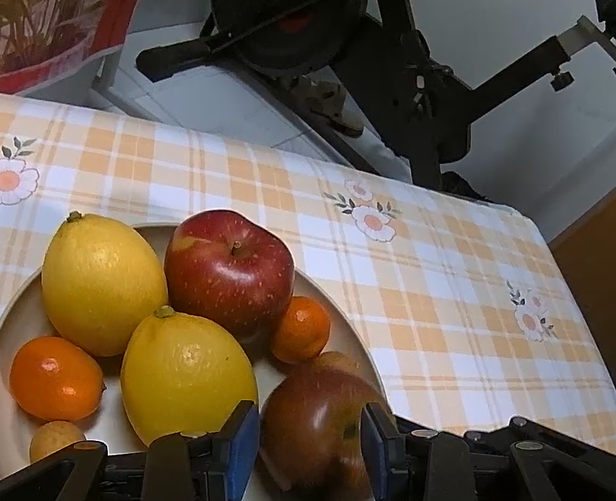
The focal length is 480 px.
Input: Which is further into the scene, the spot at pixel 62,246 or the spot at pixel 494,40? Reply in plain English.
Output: I think the spot at pixel 494,40.
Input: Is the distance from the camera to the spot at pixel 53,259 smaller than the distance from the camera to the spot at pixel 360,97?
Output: Yes
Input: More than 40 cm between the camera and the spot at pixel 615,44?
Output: Yes
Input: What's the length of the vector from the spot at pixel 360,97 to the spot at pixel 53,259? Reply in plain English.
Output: Estimated: 111.1 cm.
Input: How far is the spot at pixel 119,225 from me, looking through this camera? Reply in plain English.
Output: 19.7 cm.
